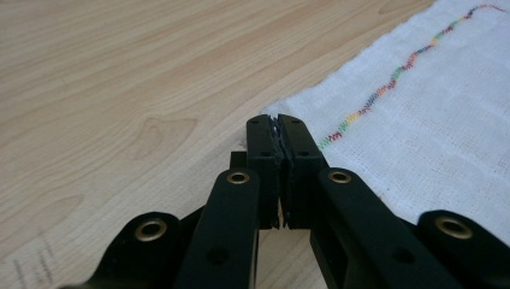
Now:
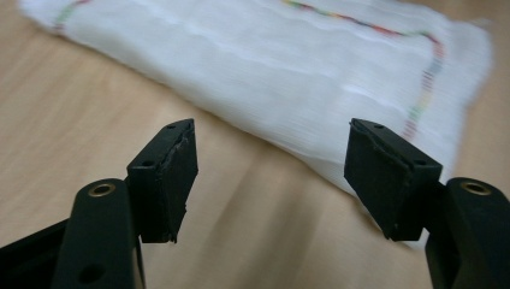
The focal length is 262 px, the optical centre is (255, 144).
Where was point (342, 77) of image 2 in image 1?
out of view
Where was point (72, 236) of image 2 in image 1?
on the gripper
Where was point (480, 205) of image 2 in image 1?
on the gripper
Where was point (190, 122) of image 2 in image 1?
on the gripper
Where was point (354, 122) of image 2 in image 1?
on the gripper
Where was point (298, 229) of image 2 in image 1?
out of view
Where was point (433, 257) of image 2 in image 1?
on the gripper
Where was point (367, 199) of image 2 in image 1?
on the gripper
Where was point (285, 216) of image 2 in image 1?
out of view
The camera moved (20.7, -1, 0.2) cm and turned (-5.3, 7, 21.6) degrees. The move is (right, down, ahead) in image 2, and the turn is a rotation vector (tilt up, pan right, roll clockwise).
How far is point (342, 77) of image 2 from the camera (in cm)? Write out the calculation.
In image 1: out of view, so can't triangulate
Depth by eye ≈ 16.2 cm
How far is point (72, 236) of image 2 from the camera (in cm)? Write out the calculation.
In image 1: it moves with the camera, so can't triangulate
Depth by eye ≈ 5.5 cm
